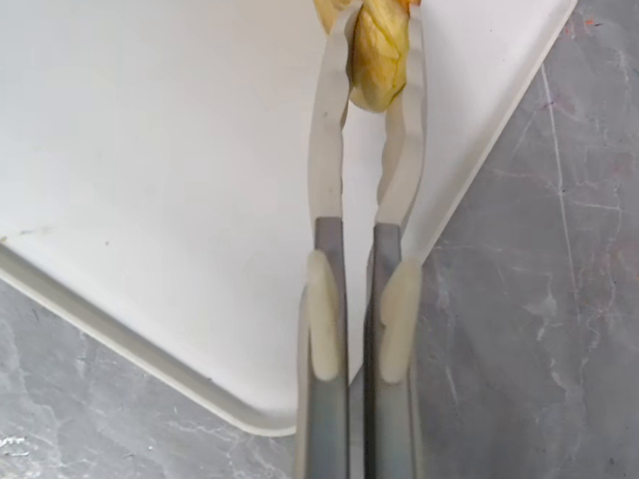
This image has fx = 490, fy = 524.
The camera depth at the point at (251, 430) is 20.4 cm.
From the viewpoint of this photo, the point at (621, 115) is 30.6 cm away.
Behind the point at (199, 473), at a greater camera distance, sits the point at (431, 331), by 4.1 cm.
Measured from the camera, the point at (312, 465) is 7.6 cm away.
The camera depth at the point at (225, 93) is 22.5 cm.
From the viewpoint of this photo, the point at (233, 443) is 21.6 cm away.
